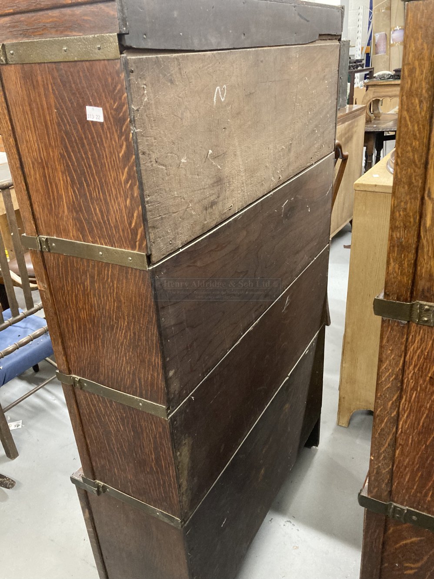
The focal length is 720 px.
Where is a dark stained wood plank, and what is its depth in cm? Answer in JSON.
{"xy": [245, 385], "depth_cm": 162.8}
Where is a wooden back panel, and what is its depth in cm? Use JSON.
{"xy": [233, 265], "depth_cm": 148.0}
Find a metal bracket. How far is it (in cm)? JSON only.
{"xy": [86, 250], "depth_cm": 129.0}
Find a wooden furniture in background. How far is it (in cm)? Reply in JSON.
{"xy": [365, 292], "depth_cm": 218.4}
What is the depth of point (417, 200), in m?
1.188
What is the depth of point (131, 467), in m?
1.480
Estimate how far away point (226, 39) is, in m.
1.309
